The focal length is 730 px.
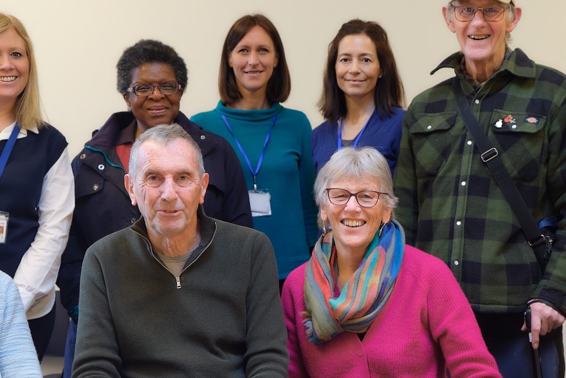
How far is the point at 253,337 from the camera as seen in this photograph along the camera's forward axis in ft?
7.00

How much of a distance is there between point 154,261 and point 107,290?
0.52 feet

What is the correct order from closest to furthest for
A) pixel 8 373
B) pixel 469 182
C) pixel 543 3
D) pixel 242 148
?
pixel 8 373 < pixel 469 182 < pixel 242 148 < pixel 543 3

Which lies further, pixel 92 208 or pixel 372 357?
pixel 92 208

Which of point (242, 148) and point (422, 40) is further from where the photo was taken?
point (422, 40)

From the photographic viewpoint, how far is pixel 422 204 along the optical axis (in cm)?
264

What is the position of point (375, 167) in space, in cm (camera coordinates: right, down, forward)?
(29, -7, 228)

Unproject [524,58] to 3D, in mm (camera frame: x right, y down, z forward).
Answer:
(851, -459, 2537)

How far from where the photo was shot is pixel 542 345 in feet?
7.85

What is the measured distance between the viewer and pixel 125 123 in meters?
2.89

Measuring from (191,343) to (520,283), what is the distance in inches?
43.3

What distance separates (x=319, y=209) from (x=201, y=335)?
76 cm

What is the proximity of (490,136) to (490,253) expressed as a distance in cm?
40

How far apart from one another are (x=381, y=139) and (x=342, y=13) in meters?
1.54

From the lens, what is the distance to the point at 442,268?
7.31ft

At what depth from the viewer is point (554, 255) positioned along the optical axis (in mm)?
2361

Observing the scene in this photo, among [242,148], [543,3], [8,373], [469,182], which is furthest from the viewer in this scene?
[543,3]

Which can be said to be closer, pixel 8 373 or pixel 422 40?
pixel 8 373

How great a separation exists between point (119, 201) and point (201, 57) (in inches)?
69.8

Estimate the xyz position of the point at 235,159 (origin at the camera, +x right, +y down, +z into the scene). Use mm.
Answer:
(-186, -116, 2832)

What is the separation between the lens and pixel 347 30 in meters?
3.03

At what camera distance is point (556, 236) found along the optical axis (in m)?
2.40

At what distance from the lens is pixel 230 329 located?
6.99 ft
